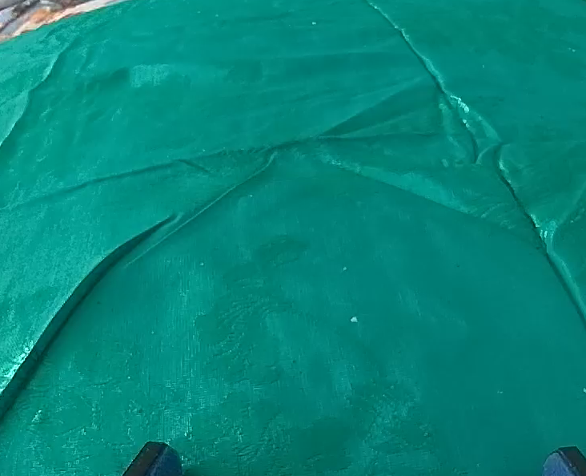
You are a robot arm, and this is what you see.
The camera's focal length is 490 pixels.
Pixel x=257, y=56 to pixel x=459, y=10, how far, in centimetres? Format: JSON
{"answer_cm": 16.8}
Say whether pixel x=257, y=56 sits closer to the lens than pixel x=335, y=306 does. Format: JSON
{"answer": false}
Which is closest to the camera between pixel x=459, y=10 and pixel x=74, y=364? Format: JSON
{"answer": "pixel x=74, y=364"}
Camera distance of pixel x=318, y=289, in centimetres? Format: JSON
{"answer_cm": 15.1}
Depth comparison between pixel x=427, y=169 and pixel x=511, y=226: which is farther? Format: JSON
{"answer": "pixel x=427, y=169"}
